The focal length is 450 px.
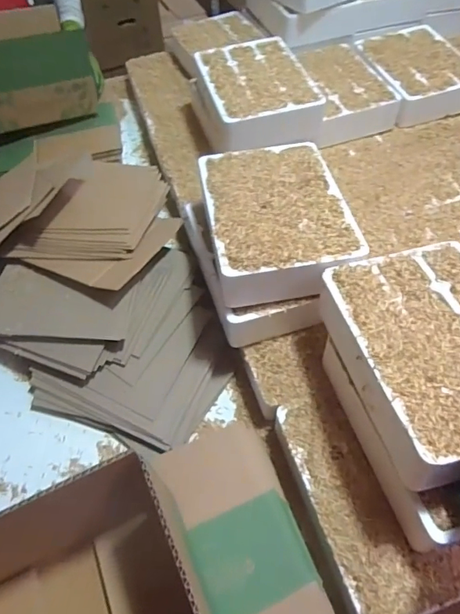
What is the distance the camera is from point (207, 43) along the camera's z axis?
103.8 cm

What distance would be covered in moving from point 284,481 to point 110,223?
57.5cm

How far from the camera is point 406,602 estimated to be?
1.639 ft

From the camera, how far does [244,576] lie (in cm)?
52.4

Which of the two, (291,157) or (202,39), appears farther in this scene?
(202,39)

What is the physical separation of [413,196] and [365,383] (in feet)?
1.57

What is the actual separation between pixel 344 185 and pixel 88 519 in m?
0.67

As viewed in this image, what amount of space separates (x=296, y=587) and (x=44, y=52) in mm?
1017

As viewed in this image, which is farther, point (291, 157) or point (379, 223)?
point (379, 223)

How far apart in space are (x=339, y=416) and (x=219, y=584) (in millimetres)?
234

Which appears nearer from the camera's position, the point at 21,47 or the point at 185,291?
the point at 185,291

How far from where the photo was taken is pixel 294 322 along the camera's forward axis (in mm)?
677

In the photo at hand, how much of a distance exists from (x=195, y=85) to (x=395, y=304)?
0.69m

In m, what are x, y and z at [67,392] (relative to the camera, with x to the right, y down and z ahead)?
(-0.244, 0.126, 0.687)

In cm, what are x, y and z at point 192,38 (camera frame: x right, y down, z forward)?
(-9.4, -66.5, 105.6)

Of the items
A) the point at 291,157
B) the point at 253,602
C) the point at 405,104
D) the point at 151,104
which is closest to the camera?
the point at 253,602

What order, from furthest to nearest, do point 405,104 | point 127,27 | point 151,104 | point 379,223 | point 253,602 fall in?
point 127,27 > point 151,104 > point 405,104 > point 379,223 > point 253,602

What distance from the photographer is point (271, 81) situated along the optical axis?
80.9 centimetres

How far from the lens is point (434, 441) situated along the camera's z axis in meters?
0.42

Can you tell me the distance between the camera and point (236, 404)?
69.6 centimetres

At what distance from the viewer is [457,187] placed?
84.5 centimetres

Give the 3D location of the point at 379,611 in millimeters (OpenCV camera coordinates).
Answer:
(151, 306, 498)

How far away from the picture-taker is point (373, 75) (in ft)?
3.06
